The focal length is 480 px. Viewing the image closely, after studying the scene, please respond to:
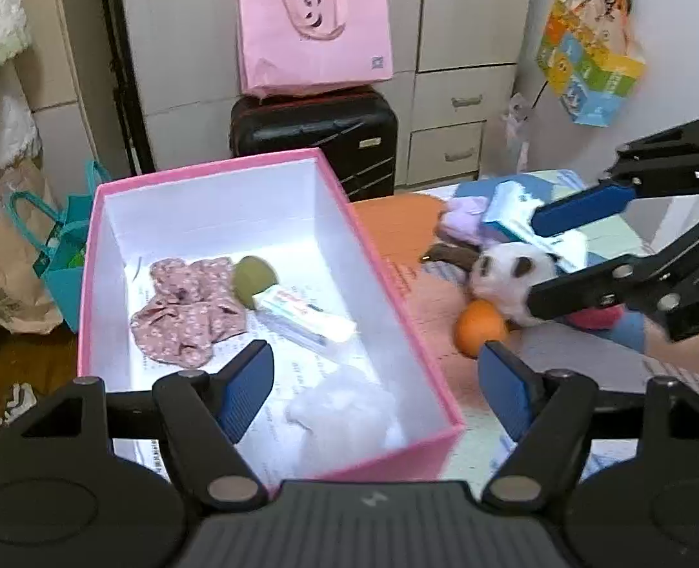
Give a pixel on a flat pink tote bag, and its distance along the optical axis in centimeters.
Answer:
(312, 28), 88.3 centimeters

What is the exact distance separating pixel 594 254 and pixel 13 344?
142.9 centimetres

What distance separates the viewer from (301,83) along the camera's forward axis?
921 millimetres

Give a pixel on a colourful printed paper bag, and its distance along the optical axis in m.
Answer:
(592, 62), 0.847 m

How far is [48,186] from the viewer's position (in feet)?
3.39

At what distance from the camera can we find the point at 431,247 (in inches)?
19.12

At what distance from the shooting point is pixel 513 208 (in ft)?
1.49

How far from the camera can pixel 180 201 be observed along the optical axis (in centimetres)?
41.0

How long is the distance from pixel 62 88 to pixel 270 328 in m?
0.99

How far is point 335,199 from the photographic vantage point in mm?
392

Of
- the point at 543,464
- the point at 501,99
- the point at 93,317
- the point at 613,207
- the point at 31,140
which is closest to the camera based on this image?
the point at 543,464

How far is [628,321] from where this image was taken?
1.402 ft

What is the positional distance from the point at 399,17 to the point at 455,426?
1.07 metres

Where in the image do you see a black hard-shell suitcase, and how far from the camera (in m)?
(314, 133), 0.948 m

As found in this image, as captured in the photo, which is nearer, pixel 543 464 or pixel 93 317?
pixel 543 464

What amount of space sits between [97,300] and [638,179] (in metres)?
0.35

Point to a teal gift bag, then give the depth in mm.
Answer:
(59, 252), 919 mm

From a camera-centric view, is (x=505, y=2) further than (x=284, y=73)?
Yes

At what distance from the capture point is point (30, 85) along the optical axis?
3.030ft

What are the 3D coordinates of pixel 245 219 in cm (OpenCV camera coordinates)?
(-9.9, -6.1, 44.9)

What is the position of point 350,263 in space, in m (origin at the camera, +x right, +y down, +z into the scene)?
(0.000, -0.016, 0.389)
